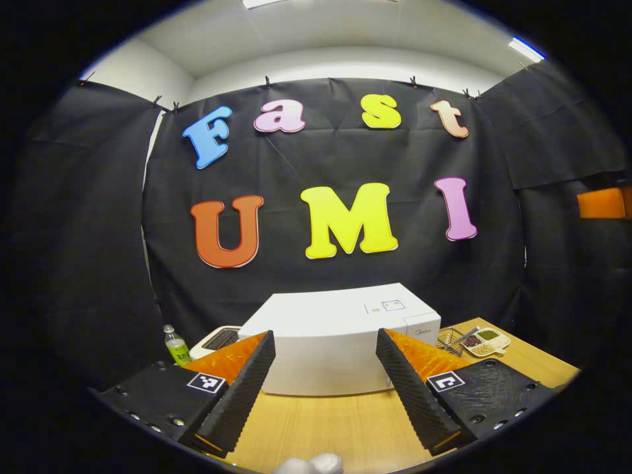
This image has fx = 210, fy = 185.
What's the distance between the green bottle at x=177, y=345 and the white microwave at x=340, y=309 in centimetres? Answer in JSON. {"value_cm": 44.9}
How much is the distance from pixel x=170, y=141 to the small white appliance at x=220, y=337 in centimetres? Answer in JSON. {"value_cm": 96.7}
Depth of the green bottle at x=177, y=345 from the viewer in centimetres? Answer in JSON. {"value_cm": 39.5}
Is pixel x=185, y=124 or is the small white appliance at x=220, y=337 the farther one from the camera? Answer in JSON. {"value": "pixel x=185, y=124"}
